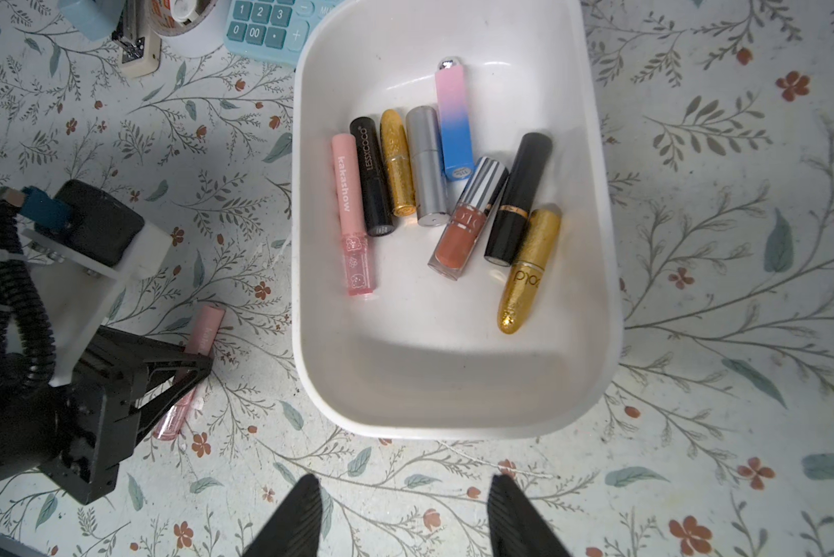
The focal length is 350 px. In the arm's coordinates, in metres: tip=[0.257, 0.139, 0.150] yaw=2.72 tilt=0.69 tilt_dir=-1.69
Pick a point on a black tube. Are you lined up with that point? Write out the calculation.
Black tube: at (12, 290)
Going straight down, the gripper lands at: (448, 443)
Offset right in the picture ≈ -0.176 m
Offset up in the picture ≈ 0.061 m
Picture right, in the arm's axes = (cos(yaw), sin(yaw)) = (cos(2.72), sin(2.72)) = (-0.912, 0.409)
Picture up, in the arm's axes = (-sin(yaw), cos(yaw)) = (-0.409, -0.912)
Move = offset right · picture right + offset up · picture up = -0.176 · (-0.912, 0.409) + 0.061 · (-0.409, -0.912) = (0.136, -0.128) m
Target = tip + move = (0.257, 0.139) + (0.136, -0.128) = (0.393, 0.011) m
Length of the move = √(0.136² + (-0.128)²) = 0.187 m
Lined up (within 0.02 m)? 0.187 ≥ 0.02, so no
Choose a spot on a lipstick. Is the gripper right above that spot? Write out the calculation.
Lipstick: at (484, 188)
Going straight down, the gripper lands at: (448, 443)
Offset right in the picture ≈ 0.020 m
Offset up in the picture ≈ 0.139 m
Picture right, in the arm's axes = (cos(yaw), sin(yaw)) = (cos(2.72), sin(2.72)) = (-0.912, 0.409)
Picture up, in the arm's axes = (-sin(yaw), cos(yaw)) = (-0.409, -0.912)
Move = offset right · picture right + offset up · picture up = 0.020 · (-0.912, 0.409) + 0.139 · (-0.409, -0.912) = (-0.075, -0.119) m
Target = tip + move = (0.257, 0.139) + (-0.075, -0.119) = (0.182, 0.020) m
Length of the move = √((-0.075)² + (-0.119)²) = 0.141 m
Lined up (within 0.02 m)? 0.141 ≥ 0.02, so no
